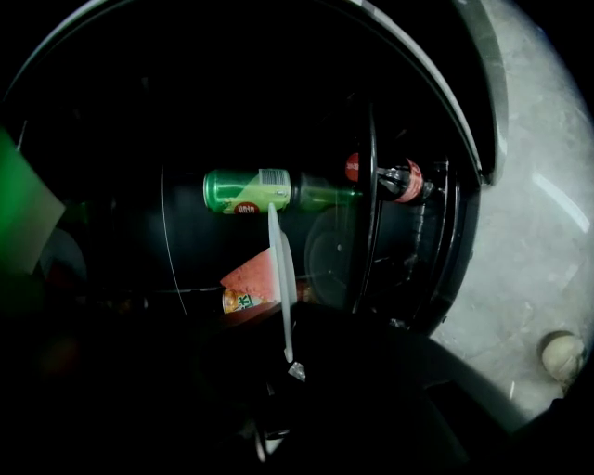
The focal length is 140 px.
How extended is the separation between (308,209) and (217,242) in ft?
0.750

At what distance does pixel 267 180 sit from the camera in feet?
0.558

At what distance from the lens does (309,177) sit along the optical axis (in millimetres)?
189

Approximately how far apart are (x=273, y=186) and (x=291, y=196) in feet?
0.095

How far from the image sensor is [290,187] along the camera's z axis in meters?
0.180

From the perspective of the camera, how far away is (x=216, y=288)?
0.323 metres

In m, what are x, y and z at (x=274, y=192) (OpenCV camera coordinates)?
(-0.029, -0.055, 0.175)

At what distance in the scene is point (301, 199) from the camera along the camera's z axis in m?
0.192

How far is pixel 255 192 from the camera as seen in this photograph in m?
0.167

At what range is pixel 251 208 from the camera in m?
0.176

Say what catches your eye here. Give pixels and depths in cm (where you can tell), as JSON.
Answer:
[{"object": "green can", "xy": [249, 191], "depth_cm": 16.5}, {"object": "orange can", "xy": [238, 301], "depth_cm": 21.6}, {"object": "cola bottle", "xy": [389, 178]}, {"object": "red watermelon slice", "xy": [251, 274]}]

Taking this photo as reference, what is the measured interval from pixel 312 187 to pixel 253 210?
0.282ft

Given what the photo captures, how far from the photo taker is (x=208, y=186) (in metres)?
0.150

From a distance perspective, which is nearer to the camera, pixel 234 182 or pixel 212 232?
pixel 234 182

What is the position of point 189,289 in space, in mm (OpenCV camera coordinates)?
(-276, 141, 299)

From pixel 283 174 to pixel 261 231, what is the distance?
177mm

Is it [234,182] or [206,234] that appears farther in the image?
[206,234]
